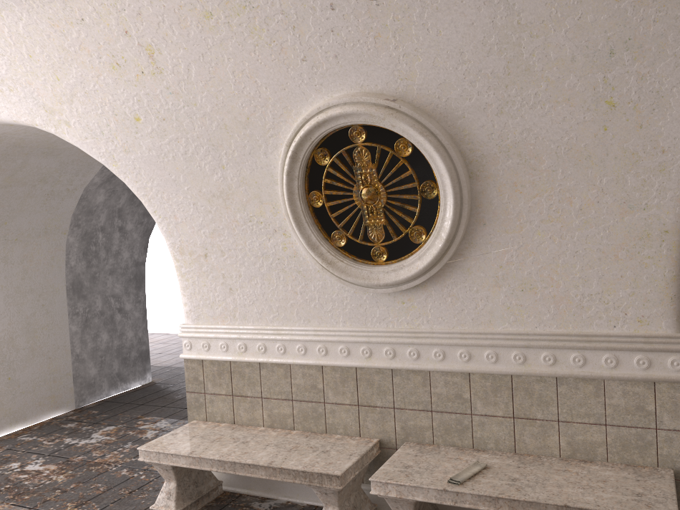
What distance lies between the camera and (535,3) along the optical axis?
301cm

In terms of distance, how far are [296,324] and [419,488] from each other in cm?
142

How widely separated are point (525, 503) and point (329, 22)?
2.67 m

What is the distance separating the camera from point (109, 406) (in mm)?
7190

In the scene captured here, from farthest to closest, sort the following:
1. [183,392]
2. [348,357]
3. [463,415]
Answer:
[183,392]
[348,357]
[463,415]

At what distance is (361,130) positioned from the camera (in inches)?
146

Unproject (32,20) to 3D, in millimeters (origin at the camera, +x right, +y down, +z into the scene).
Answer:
(-1918, -1462, 3932)

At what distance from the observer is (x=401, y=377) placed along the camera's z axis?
4040mm

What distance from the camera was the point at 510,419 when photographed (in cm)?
376

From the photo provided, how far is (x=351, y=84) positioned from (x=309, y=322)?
5.30ft

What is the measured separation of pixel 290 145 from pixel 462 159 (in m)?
1.05

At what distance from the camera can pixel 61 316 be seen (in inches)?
277

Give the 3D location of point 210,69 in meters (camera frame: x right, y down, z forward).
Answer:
(-0.79, -1.12, 3.83)

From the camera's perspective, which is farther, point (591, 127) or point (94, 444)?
point (94, 444)

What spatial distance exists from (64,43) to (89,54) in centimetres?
17

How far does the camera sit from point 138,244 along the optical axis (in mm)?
8083

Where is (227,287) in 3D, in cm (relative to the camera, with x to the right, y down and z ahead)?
(-80, 23, 454)

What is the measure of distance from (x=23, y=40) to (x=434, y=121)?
2.72 meters

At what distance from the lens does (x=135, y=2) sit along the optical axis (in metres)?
3.63

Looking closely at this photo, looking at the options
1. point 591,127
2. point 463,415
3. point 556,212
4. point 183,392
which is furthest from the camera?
point 183,392

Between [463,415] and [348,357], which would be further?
[348,357]

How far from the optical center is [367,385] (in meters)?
4.15

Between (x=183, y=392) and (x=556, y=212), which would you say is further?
(x=183, y=392)
